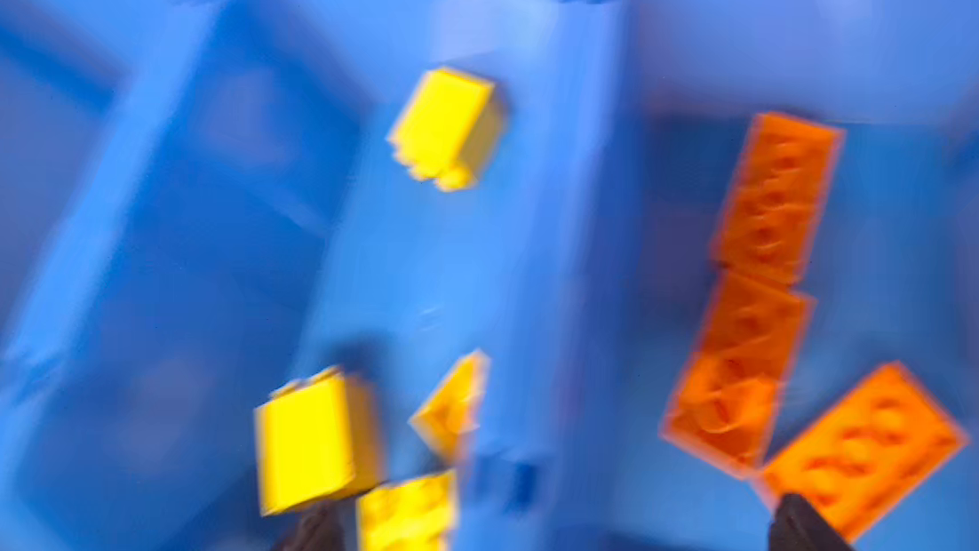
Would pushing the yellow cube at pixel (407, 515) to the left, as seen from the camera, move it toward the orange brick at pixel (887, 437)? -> no
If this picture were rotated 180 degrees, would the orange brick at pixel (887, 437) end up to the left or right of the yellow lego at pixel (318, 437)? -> left
